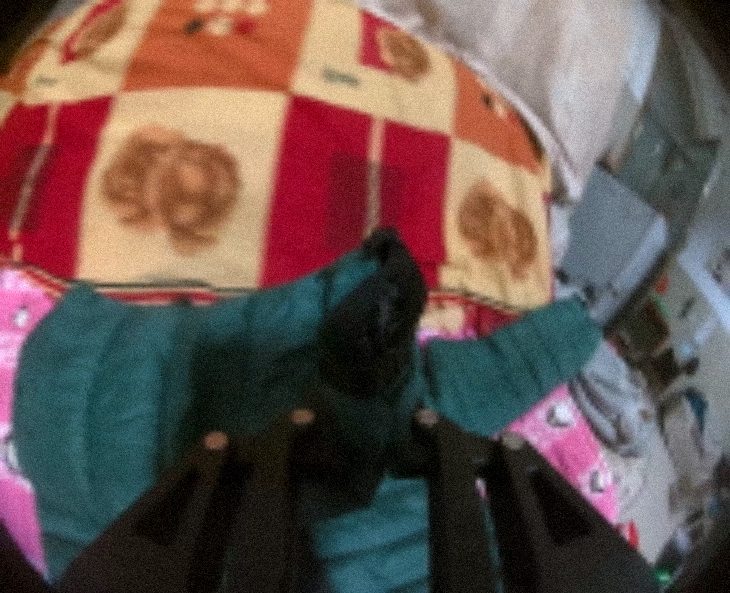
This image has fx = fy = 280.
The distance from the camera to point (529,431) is 366 mm.
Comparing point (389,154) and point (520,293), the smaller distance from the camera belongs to point (389,154).
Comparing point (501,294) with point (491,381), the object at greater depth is point (501,294).
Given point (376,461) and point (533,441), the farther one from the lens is point (533,441).
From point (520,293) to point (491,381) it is 187 mm.
